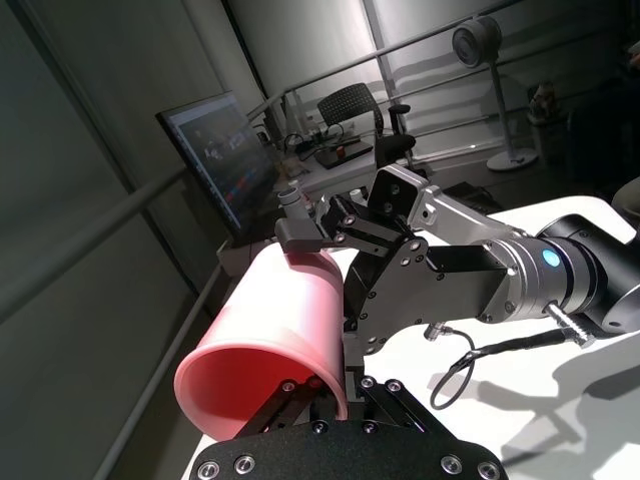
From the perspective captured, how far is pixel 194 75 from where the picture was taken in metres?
2.139

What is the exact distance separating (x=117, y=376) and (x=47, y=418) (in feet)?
0.713

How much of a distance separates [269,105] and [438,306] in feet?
9.028

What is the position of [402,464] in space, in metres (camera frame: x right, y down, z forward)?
(0.020, 0.055, 0.096)

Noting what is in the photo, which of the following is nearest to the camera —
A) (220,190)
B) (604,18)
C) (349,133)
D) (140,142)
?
(220,190)

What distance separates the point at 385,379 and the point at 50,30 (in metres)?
1.389

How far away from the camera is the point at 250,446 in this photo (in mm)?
103

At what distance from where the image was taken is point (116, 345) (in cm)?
106.9

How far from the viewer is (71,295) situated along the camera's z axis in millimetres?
978

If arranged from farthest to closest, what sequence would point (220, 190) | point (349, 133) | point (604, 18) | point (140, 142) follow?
1. point (604, 18)
2. point (349, 133)
3. point (140, 142)
4. point (220, 190)

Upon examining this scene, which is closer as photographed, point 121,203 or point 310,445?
point 310,445

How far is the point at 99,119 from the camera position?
1.268m

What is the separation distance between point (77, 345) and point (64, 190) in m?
0.420

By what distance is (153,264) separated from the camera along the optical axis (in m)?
1.318

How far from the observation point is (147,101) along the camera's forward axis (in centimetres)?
159.7

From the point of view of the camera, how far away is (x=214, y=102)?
49.68 inches

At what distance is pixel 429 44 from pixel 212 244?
8.772 ft

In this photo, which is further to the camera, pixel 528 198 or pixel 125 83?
pixel 528 198

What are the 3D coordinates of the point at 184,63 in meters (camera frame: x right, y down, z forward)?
(-0.713, -0.931, 2.052)

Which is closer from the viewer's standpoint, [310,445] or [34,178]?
[310,445]

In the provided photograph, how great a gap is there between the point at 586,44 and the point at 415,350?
11.314 ft

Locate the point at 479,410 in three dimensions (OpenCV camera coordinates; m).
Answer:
(0.165, 0.177, 0.406)

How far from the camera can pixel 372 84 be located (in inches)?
131.38
